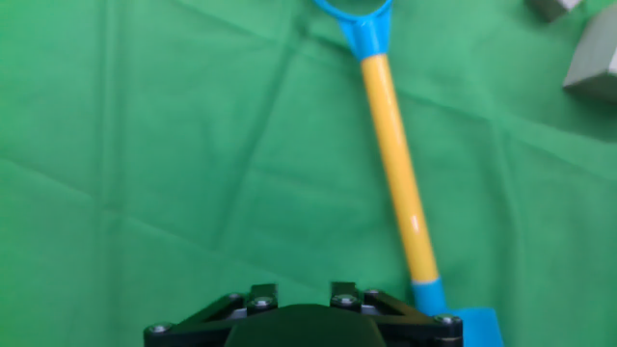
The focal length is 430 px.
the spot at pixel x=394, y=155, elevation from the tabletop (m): 0.026
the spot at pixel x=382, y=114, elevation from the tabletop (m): 0.025
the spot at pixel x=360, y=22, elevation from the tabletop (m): 0.026
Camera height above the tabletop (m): 0.354
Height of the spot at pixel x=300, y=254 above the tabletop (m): 0.000
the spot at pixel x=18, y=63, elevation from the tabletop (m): 0.000
